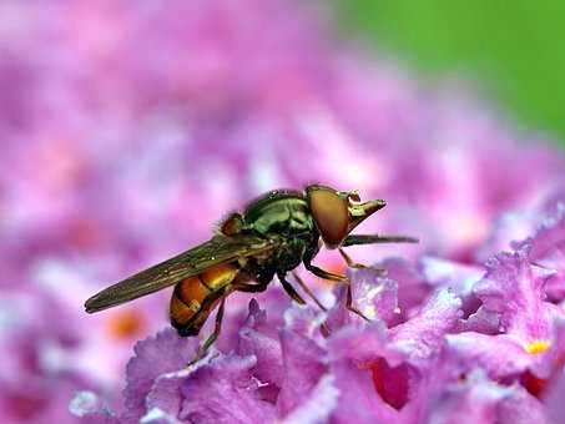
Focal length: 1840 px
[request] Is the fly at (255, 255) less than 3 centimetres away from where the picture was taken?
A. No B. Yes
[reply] A
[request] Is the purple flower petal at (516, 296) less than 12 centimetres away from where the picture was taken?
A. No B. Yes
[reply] B
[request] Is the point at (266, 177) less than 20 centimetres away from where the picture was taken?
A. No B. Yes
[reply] B
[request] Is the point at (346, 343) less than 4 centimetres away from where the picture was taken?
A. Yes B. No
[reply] B
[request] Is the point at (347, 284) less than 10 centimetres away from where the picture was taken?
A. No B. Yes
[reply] B
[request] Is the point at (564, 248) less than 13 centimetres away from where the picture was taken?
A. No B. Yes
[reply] B
